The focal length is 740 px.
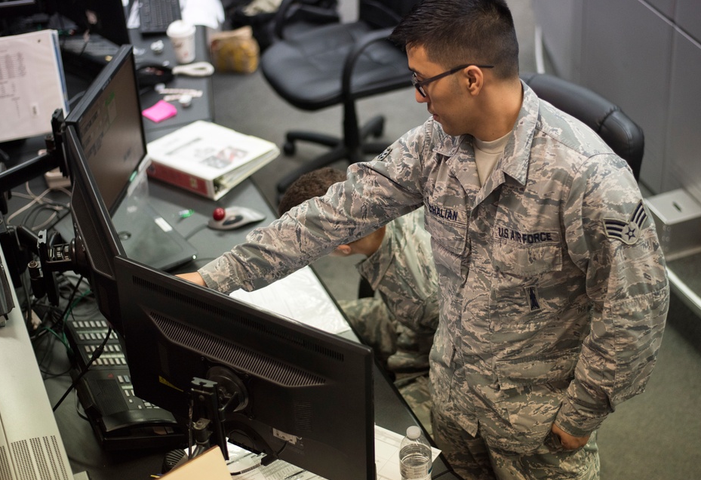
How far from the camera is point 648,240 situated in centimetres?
134

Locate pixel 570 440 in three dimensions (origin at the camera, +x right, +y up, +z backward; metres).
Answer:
(0.47, -0.43, -1.58)

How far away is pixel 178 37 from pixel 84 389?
1766 mm

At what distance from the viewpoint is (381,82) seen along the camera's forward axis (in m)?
3.27

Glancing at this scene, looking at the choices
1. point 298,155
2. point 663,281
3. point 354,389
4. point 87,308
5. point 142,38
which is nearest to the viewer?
point 354,389

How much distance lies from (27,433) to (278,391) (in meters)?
0.40

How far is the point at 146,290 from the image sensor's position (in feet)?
4.29

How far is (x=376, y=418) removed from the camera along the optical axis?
1.65m

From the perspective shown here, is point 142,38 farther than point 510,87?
Yes

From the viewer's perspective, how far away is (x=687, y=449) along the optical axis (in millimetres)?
2387

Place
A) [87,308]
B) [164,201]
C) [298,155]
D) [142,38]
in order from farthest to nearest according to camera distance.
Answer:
1. [298,155]
2. [142,38]
3. [164,201]
4. [87,308]

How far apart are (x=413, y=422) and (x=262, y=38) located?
3470mm

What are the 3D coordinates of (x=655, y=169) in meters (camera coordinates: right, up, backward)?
(1.35, 0.31, -3.29)

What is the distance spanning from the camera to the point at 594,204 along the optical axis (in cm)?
131

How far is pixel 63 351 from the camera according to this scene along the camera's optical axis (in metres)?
1.79

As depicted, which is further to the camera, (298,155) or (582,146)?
(298,155)

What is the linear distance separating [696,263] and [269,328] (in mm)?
2392

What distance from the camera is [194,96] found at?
2835mm

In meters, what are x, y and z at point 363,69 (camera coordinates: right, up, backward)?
(0.06, 0.77, -3.35)

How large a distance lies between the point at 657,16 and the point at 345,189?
1.95 metres

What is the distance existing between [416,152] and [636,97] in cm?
209

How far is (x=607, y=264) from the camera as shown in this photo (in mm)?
1359

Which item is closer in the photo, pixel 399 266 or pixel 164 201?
pixel 399 266
